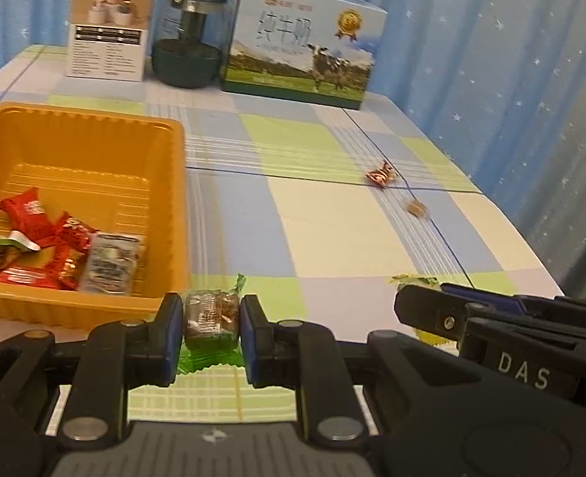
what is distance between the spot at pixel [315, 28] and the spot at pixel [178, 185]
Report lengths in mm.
Around 479 millimetres.
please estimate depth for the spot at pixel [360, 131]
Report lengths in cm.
73.9 centimetres, roughly.
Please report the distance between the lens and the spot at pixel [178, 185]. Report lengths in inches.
It's 14.3 inches away.
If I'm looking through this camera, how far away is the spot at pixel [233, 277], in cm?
The spot at pixel [233, 277] sits about 39.1 centimetres away.
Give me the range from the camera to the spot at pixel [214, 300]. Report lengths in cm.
It's about 14.3 centimetres away.
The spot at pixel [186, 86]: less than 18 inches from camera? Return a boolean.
False
